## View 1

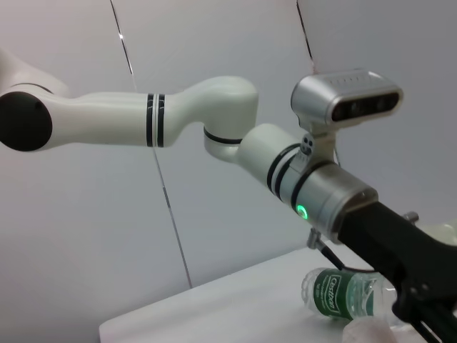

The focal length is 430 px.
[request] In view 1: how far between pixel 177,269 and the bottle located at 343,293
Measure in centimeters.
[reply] 47.8 cm.
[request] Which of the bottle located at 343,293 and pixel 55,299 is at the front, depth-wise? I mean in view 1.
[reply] The bottle located at 343,293.
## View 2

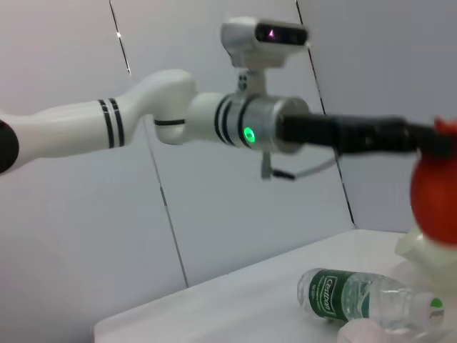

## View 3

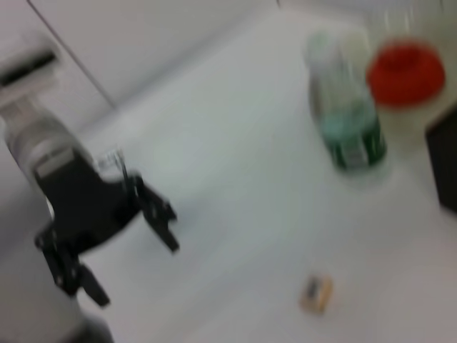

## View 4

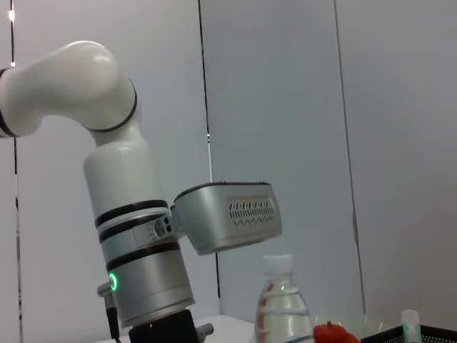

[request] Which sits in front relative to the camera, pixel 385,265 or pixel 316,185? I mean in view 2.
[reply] Pixel 385,265.
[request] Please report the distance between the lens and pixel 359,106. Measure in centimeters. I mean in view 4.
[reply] 67.5 cm.
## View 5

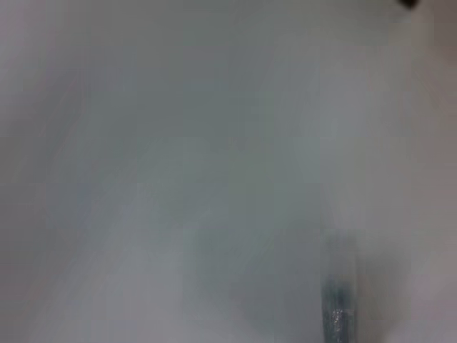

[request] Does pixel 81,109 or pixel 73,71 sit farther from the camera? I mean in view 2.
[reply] Pixel 73,71.
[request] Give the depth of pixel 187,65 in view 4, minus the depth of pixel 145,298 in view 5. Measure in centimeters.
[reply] 81.1 cm.
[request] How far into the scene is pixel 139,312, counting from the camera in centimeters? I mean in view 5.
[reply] 21.2 cm.
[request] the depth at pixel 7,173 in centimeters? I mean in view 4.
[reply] 81.1 cm.
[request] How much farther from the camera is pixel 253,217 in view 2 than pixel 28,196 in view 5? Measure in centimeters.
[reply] 73.0 cm.
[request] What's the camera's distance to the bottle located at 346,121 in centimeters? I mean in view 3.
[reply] 41.0 cm.
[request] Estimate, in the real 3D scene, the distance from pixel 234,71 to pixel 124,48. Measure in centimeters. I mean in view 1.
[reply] 23.9 cm.
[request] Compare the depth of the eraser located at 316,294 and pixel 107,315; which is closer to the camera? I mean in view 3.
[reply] The eraser located at 316,294.
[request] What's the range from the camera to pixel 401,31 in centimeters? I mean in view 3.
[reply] 59.3 cm.
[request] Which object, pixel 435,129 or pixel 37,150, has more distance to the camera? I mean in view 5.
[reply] Pixel 37,150.
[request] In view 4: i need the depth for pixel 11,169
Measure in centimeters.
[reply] 81.6 cm.
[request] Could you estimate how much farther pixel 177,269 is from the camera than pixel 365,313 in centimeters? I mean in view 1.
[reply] 43.3 cm.
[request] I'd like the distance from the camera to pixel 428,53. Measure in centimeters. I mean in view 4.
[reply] 58.4 cm.
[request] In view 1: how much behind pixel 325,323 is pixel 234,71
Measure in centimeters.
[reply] 41.3 cm.
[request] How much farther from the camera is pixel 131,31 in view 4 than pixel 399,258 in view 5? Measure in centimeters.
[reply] 77.0 cm.
